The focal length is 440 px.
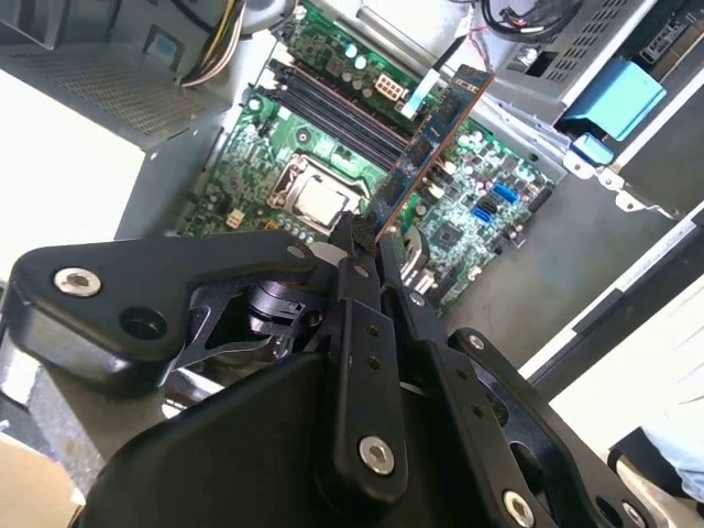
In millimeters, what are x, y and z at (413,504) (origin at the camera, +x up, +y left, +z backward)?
(-37, -9, -66)

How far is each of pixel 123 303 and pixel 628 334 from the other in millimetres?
249

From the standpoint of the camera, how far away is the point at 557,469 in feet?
0.29

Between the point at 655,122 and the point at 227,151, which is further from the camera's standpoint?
the point at 227,151

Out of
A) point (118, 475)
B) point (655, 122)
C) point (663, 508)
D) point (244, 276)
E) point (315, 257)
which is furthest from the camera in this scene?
point (663, 508)

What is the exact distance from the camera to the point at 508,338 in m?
0.32

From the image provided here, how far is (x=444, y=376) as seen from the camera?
0.288ft

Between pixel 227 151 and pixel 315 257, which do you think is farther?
pixel 227 151

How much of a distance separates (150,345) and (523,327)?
291mm

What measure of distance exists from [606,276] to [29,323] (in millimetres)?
284

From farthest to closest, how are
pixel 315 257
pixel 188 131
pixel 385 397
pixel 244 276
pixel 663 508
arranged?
pixel 663 508 > pixel 188 131 > pixel 315 257 > pixel 244 276 > pixel 385 397

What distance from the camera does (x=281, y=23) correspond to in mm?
306

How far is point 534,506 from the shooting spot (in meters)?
0.07

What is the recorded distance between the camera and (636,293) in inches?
8.78

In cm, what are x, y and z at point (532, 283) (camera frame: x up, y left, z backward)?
(-1.5, -13.6, -32.5)

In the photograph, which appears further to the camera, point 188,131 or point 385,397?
point 188,131

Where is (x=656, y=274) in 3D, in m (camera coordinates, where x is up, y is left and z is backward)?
(-0.006, -0.154, -0.218)

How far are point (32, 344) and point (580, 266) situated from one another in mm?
301

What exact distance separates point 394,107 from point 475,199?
0.340 ft

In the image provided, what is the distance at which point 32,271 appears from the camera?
2.65 inches

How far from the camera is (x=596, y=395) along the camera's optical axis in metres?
0.48

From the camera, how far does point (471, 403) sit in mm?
83

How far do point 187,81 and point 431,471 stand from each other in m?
0.32
